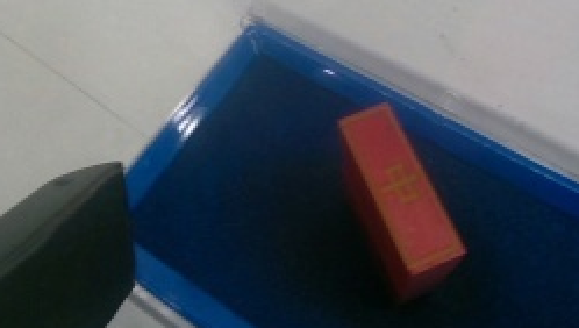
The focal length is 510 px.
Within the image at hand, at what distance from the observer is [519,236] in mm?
126

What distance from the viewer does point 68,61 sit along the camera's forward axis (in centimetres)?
18.6

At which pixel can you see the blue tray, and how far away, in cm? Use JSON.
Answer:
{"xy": [189, 133], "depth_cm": 15.0}

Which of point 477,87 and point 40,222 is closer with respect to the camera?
point 40,222

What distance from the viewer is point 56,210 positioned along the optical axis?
0.242 ft

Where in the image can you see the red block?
(401, 203)

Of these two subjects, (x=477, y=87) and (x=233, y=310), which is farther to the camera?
(x=477, y=87)

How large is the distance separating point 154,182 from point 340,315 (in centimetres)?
6.3

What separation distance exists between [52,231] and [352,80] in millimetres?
97

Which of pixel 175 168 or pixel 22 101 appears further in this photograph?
pixel 22 101

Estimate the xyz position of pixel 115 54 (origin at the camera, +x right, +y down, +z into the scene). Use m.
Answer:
(-0.062, -0.039, 0.184)

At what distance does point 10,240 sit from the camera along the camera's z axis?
0.068 m

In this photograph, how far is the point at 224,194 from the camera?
0.141m

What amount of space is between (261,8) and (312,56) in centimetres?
4.5

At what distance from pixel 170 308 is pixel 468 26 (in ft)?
0.425

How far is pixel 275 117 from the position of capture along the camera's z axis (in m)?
0.148

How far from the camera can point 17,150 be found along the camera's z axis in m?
0.174

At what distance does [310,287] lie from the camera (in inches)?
5.03

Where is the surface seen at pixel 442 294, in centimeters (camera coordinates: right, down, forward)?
(3.8, 3.2, 12.3)
